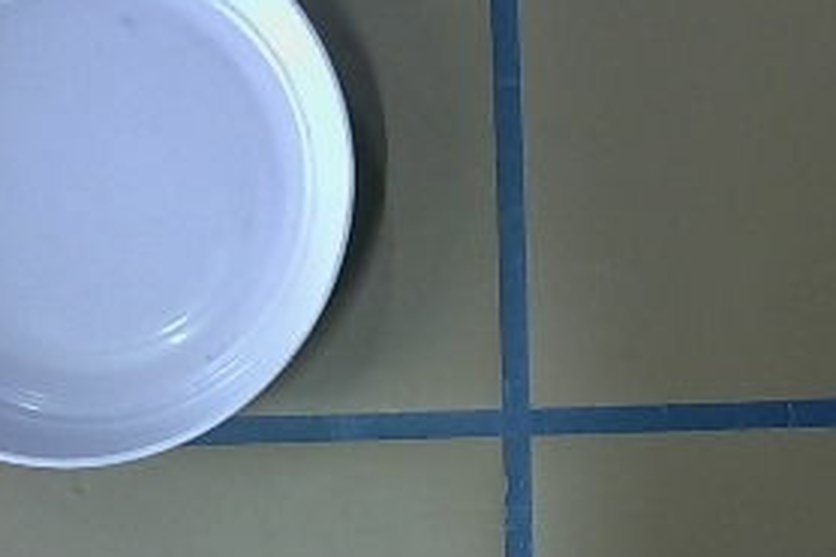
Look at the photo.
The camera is 49.7 centimetres above the table.
